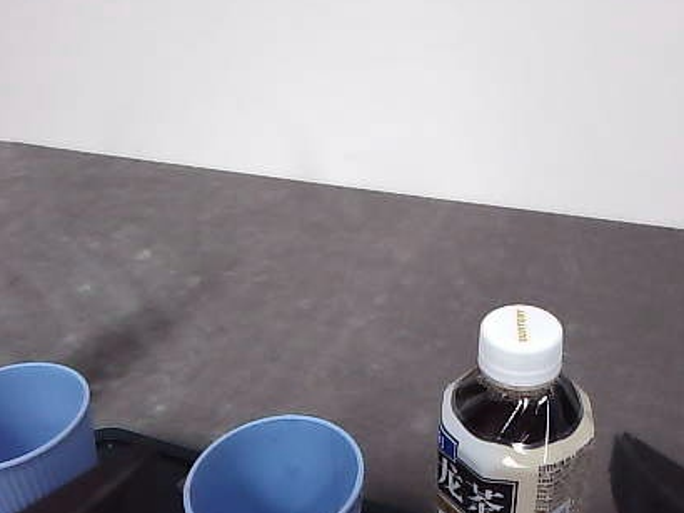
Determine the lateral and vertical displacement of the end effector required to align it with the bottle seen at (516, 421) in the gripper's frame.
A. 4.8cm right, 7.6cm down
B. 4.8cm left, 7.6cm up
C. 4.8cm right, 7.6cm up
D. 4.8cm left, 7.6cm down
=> A. 4.8cm right, 7.6cm down
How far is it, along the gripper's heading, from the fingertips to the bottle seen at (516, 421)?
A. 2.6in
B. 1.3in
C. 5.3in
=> C. 5.3in
